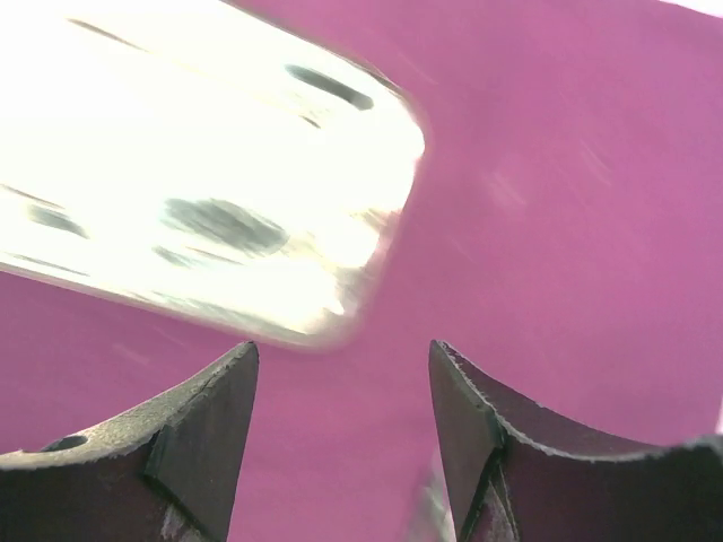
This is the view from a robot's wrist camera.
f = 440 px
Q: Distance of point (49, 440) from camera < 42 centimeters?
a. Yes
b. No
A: a
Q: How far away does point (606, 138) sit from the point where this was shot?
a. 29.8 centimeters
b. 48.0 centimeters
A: a
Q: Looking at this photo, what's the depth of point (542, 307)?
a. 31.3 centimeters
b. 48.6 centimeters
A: a
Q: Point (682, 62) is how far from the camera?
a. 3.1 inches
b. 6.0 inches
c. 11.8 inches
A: c
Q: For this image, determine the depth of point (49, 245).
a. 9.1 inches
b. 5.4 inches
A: a
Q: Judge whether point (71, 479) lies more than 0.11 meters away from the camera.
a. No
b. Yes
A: a
